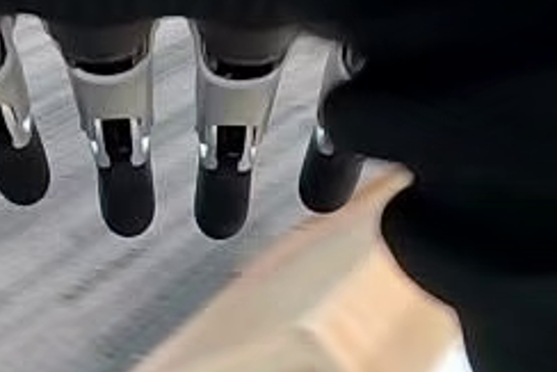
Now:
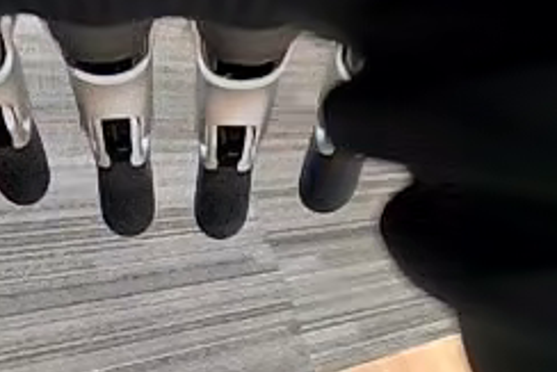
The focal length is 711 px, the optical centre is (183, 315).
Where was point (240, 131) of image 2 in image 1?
on the gripper
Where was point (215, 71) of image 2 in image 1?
on the gripper
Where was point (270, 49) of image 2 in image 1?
on the gripper
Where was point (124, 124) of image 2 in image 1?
on the gripper
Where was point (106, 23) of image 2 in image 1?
on the gripper
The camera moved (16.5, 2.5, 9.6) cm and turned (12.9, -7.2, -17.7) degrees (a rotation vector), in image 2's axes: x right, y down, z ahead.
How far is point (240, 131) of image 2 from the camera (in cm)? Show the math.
In image 1: it moves with the camera, so can't triangulate
Depth ~ 15.6 cm
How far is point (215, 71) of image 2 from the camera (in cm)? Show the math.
In image 1: it moves with the camera, so can't triangulate
Depth ~ 13.5 cm
